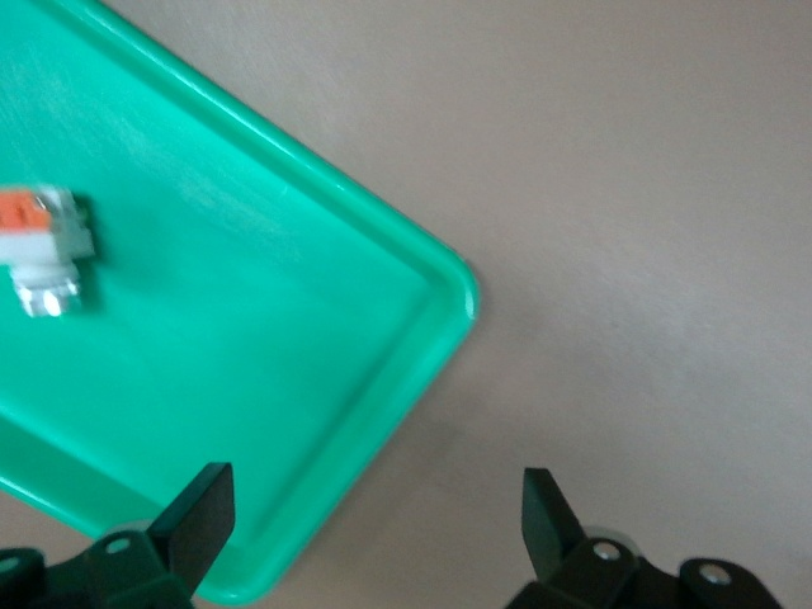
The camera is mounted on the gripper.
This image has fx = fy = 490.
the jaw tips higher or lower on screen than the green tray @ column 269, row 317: lower
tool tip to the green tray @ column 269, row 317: 14.1 centimeters
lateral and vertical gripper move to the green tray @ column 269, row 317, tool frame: 6.8 centimeters to the left; 4.8 centimeters up
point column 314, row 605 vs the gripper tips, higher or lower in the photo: lower
